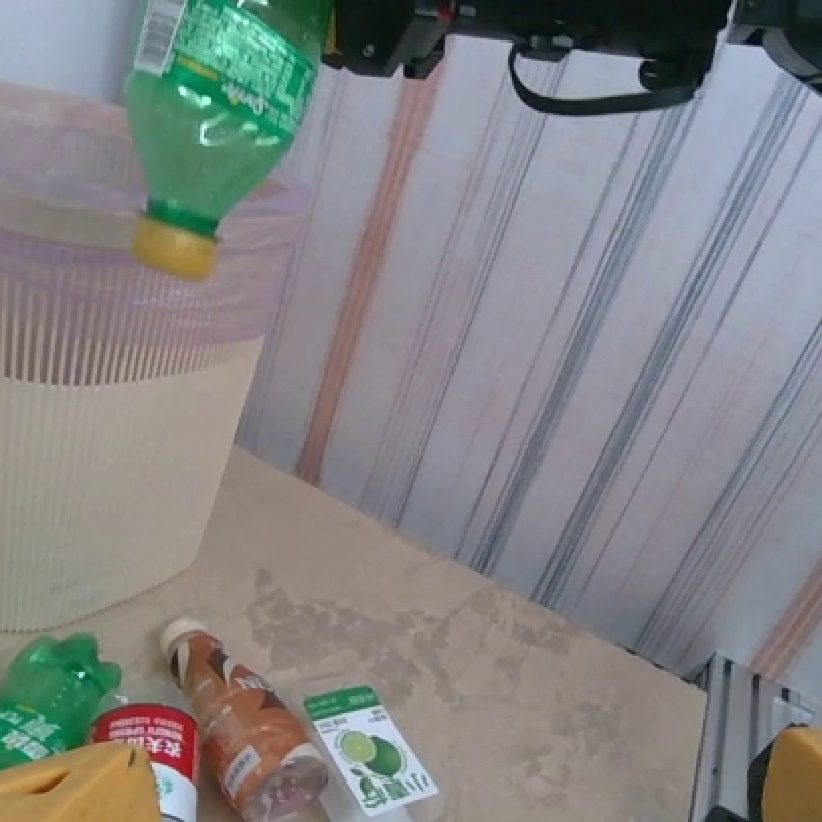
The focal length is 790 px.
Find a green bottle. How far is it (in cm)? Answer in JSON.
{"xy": [223, 69], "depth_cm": 26.4}
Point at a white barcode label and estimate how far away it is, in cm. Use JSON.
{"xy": [146, 61], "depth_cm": 26.5}
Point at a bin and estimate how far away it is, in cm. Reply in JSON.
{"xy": [47, 385], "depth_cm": 43.4}
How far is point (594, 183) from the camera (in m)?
0.686
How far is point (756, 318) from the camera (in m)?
0.676
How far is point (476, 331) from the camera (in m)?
0.769
